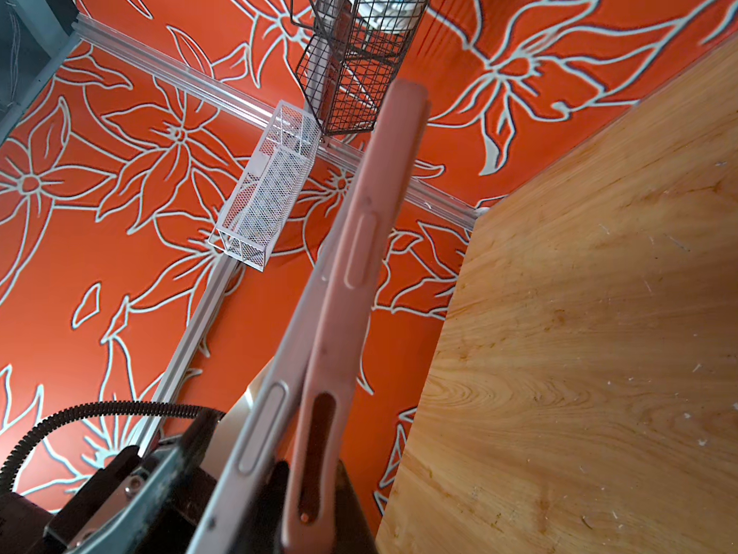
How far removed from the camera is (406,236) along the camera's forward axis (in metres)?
0.792

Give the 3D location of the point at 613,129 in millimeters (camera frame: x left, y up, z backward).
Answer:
(-288, 167, -487)

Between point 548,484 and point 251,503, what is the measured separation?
35.9 cm

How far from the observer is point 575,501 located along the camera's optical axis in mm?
321

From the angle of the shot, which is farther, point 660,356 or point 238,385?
point 238,385

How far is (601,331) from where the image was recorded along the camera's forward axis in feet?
1.221

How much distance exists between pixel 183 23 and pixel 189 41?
0.037 metres

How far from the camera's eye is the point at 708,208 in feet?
1.081

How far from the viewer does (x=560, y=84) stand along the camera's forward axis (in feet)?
1.670

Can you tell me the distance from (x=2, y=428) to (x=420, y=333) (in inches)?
30.37

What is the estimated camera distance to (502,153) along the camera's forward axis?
64.7 cm

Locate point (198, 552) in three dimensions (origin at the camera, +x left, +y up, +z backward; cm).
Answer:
(3.1, -4.7, -6.2)

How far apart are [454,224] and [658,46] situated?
1.398ft

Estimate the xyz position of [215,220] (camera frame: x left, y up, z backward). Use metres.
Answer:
(0.317, 0.108, -0.691)

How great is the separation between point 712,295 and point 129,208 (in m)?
0.809

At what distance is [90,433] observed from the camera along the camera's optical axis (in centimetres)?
55.5

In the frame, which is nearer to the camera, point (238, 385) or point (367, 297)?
point (367, 297)

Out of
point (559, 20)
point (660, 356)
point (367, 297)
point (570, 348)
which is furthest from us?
point (559, 20)

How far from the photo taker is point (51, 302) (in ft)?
1.888

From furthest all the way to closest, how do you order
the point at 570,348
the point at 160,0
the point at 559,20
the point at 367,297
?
1. the point at 160,0
2. the point at 559,20
3. the point at 570,348
4. the point at 367,297

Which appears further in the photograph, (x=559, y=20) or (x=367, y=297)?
(x=559, y=20)

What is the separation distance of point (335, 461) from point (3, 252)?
2.782ft

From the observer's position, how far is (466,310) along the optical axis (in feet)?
2.106
